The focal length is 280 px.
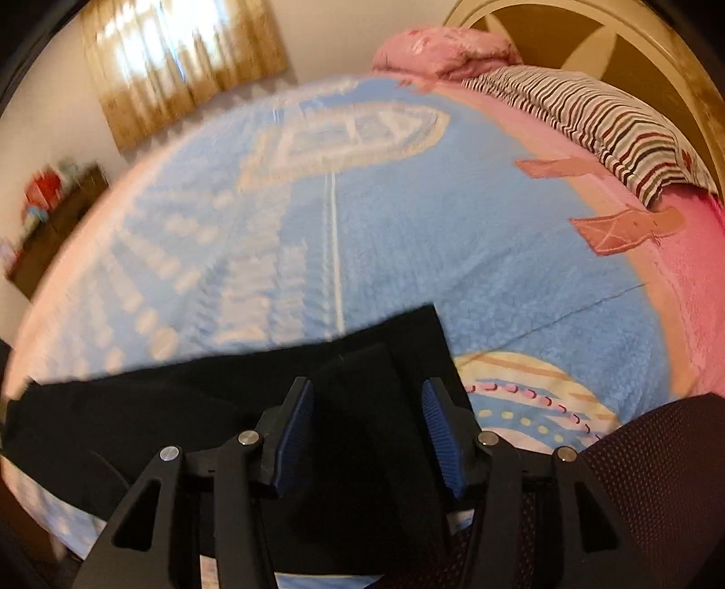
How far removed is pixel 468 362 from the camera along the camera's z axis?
6.02 inches

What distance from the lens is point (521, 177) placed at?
0.254 m

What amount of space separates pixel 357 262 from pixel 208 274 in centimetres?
14.9

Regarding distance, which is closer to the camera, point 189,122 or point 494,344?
point 494,344

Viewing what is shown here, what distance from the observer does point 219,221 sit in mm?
297

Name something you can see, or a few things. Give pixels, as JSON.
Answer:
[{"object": "striped pillow", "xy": [598, 113]}, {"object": "pants", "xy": [181, 394]}]

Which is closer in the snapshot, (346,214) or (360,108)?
(346,214)

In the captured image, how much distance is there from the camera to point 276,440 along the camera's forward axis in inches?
2.89

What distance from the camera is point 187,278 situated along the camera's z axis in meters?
0.245

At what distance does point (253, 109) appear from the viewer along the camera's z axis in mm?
805

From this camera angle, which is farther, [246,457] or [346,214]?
[346,214]

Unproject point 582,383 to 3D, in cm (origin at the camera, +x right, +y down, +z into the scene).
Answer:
(12.9, 4.3, 12.5)

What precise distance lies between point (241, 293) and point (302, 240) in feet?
0.236

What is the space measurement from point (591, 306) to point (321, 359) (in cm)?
19.3

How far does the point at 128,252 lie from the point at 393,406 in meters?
0.478

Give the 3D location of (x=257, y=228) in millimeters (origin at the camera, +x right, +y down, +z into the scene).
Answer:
(-112, -87, 268)

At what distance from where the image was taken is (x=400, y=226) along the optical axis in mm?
232

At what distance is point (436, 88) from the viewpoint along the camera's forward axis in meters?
0.512
